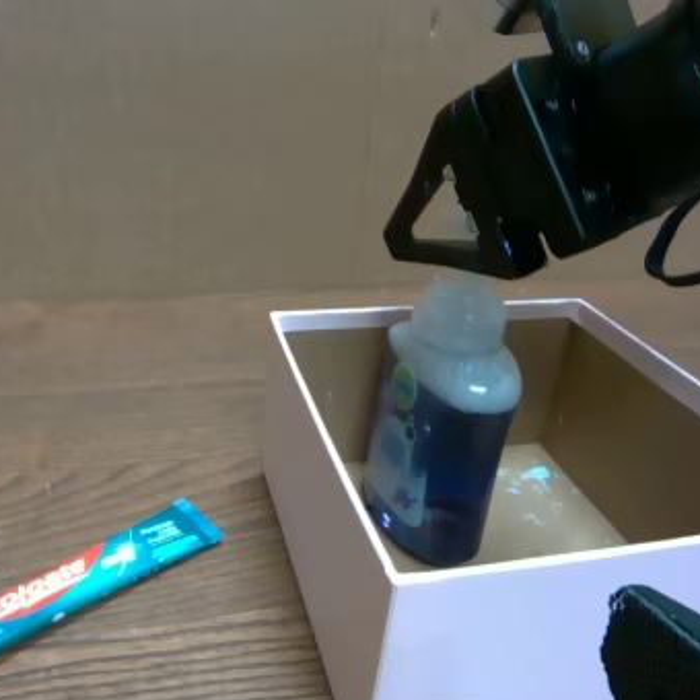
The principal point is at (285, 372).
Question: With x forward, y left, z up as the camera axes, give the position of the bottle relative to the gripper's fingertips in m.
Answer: (0.194, -0.073, 0.023)

